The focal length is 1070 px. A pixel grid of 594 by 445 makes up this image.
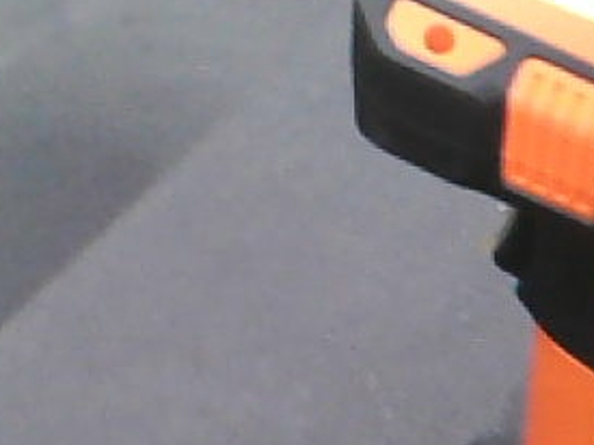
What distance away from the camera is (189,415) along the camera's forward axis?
37.9 centimetres

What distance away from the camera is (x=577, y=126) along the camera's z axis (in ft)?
0.679

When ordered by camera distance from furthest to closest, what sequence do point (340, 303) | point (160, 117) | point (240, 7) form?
point (240, 7) → point (160, 117) → point (340, 303)

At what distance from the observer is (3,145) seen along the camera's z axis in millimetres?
539

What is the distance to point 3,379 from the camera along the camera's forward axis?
40.1cm

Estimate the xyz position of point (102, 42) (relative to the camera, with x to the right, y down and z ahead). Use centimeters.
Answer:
(-11.3, -10.5, 62.5)

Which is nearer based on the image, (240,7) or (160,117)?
(160,117)

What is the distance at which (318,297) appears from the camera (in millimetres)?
427

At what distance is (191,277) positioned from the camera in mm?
442

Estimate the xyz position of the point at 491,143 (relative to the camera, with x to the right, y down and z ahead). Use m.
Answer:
(0.039, -0.016, 0.214)

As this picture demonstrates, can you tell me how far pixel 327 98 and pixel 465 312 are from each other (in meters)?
0.179

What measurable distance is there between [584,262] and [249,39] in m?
0.403

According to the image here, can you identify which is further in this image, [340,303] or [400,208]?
[400,208]

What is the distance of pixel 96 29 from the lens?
0.639 metres

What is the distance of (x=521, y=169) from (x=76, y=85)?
40.9cm

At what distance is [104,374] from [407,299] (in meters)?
0.120

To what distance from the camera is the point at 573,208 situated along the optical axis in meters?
0.215
